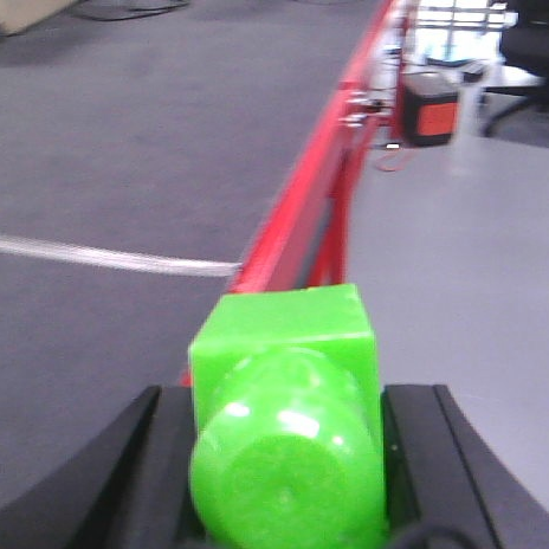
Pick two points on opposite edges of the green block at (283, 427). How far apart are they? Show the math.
Real span ≈ 3.1 cm
Opposite edges: (199, 430), (380, 425)
Apparent span = √((380 − 199)² + (430 − 425)²) = 181 px
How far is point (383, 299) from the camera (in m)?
1.82
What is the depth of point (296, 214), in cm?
80.7
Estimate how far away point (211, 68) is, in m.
1.29
